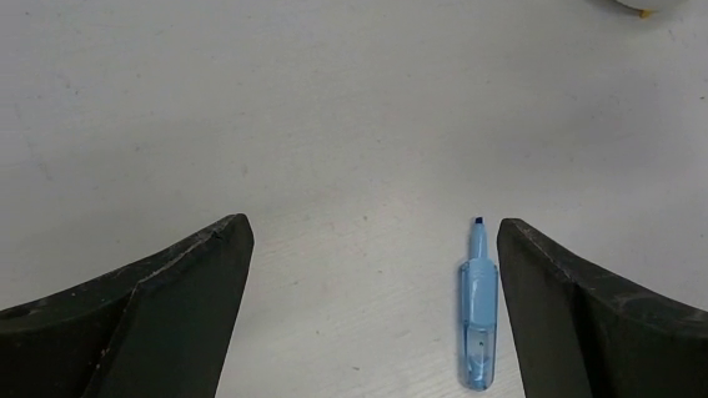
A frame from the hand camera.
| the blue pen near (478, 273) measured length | 11.7cm |
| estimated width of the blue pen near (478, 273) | 2.4cm |
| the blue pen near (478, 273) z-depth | 34.1cm |
